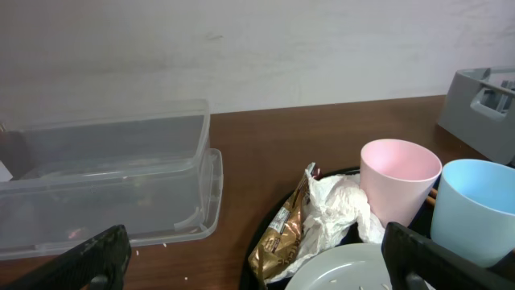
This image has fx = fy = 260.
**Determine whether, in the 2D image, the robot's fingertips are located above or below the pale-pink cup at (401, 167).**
below

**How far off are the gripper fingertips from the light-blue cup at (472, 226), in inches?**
9.5in

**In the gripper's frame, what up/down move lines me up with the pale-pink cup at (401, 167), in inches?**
3.4in down

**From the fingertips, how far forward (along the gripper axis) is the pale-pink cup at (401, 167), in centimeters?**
19.5cm

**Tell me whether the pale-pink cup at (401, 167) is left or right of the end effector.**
right

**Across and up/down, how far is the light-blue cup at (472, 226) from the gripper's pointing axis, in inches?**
7.6in to the right, then 3.8in down

